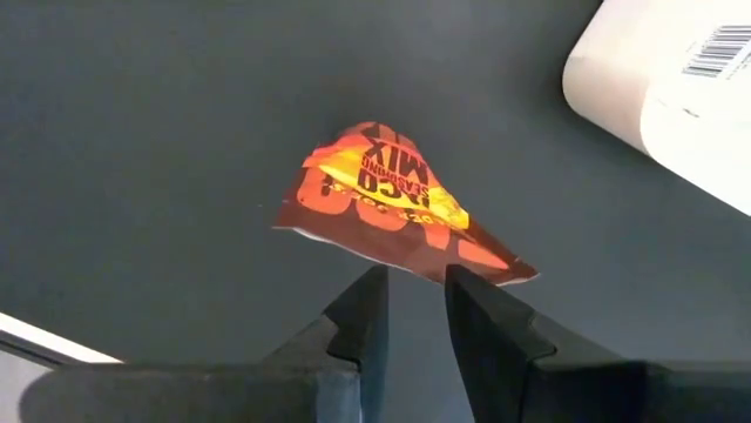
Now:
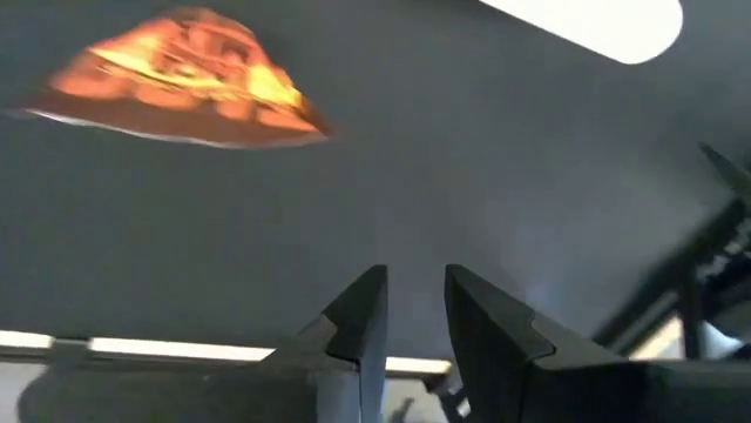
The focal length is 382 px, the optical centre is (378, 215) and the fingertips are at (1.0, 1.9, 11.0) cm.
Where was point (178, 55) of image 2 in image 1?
[375, 172]
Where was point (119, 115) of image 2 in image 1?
[349, 235]
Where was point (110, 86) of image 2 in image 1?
[339, 203]
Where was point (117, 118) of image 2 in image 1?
[349, 238]
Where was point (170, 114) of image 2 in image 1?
[385, 235]
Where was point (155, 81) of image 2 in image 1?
[367, 199]
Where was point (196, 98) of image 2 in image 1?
[400, 218]
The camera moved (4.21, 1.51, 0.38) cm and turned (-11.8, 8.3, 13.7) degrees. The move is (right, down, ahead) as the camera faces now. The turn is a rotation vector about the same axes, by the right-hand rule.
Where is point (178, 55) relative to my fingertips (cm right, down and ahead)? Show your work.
Same point in image 1: (375, 172)
Lens distortion: small
Corrected for the turn = (375, 172) rotated by (11.8, -8.3, -13.7) degrees = (298, 98)
Parallax in x = 298 - 178 = 120 px
Pixels from centre = 298 - 378 = -80 px
Depth = (focal length × move right - pixels from centre × move ahead) / parallax = (382 × 4.21 - (-80) × 0.38) / 120 = (1608.22 - (-30.4)) / 120 = 1638.62 / 120 = 13.7 cm
Right of the camera = (x - centre x) × depth / focal length = (178 - 378) × 13.7 / 382 = -7.2 cm
Down from the camera = (y - centre y) × depth / focal length = (55 - 215) × 13.7 / 382 = -5.7 cm
Offset = (right, down, depth) - fingertips = (-7.2, -5.7, 13.7) - (1.0, 1.9, 11.0) = (-8.2, -7.6, 2.7) cm
Between the fingers? no
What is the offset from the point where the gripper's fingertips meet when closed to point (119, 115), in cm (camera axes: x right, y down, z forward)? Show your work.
Same point in image 1: (349, 235)
Lens distortion: small
Corrected for the turn = (349, 235) rotated by (11.8, -8.3, -13.7) degrees = (288, 169)
Parallax in x = 288 - 119 = 169 px
Pixels from centre = 288 - 378 = -90 px
Depth = (focal length × move right - pixels from centre × move ahead) / parallax = (382 × 4.21 - (-90) × 0.38) / 169 = (1608.22 - (-34.2)) / 169 = 1642.42 / 169 = 9.7 cm
Right of the camera = (x - centre x) × depth / focal length = (119 - 378) × 9.7 / 382 = -6.6 cm
Down from the camera = (y - centre y) × depth / focal length = (115 - 215) × 9.7 / 382 = -2.5 cm
Offset = (right, down, depth) - fingertips = (-6.6, -2.5, 9.7) - (1.0, 1.9, 11.0) = (-7.6, -4.4, -1.3) cm
Between the fingers? no
